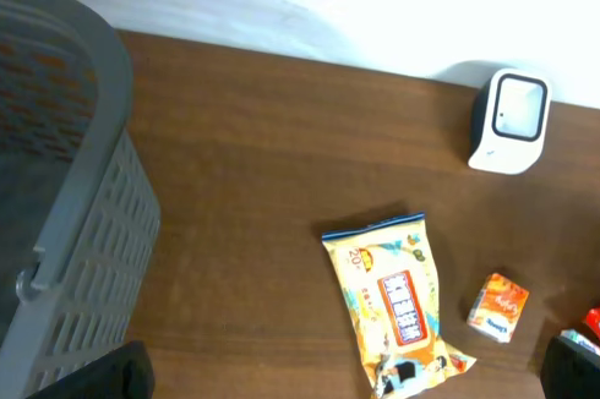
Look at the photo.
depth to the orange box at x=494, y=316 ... 51.4 centimeters.
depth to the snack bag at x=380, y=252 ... 50.0 centimeters.
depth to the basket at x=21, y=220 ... 45.3 centimeters.
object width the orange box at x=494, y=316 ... 5.8 centimeters.
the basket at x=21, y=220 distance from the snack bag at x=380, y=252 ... 42.1 centimeters.
